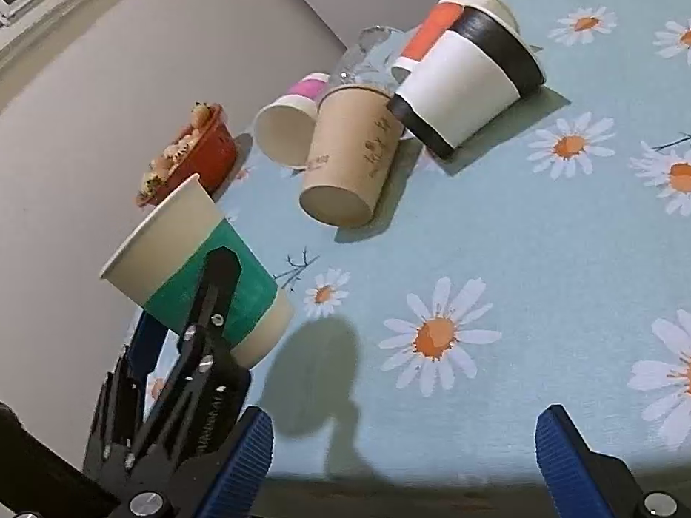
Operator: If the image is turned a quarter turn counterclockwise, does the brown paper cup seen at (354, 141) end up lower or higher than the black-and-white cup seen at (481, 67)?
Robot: Lower
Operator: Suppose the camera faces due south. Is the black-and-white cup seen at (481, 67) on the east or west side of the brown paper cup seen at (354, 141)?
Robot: West
